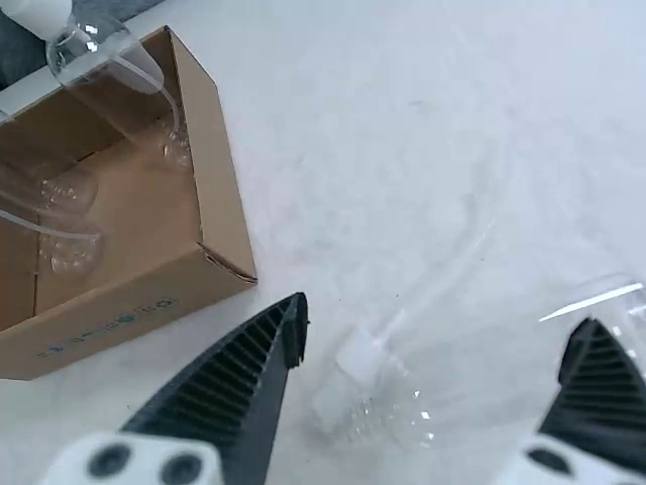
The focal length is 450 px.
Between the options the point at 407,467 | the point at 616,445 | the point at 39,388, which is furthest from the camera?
the point at 39,388

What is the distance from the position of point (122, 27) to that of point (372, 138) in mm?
136

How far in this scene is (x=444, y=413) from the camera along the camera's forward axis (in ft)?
0.614

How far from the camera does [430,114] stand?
0.247m

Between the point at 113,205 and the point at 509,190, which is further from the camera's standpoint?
the point at 113,205

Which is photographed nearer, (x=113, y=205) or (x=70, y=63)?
(x=70, y=63)

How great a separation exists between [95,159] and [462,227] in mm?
251

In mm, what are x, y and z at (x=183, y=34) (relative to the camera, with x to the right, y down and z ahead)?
(-113, -159, 350)

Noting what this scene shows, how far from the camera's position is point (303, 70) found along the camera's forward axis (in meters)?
0.292

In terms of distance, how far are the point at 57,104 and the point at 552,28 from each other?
28.5 centimetres

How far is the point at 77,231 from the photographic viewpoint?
284 millimetres

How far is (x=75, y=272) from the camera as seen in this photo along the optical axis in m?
0.281

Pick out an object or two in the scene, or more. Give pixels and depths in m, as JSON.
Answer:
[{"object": "capped bottle", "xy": [389, 405], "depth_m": 0.195}, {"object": "box wall", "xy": [122, 314], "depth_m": 0.224}]

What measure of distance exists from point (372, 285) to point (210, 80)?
18.1 centimetres

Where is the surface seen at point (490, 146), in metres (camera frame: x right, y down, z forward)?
(0.080, -0.048, 0.228)

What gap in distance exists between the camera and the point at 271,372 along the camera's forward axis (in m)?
0.107

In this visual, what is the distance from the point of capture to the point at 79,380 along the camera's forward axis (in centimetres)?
25.2

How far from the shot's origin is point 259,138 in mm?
281
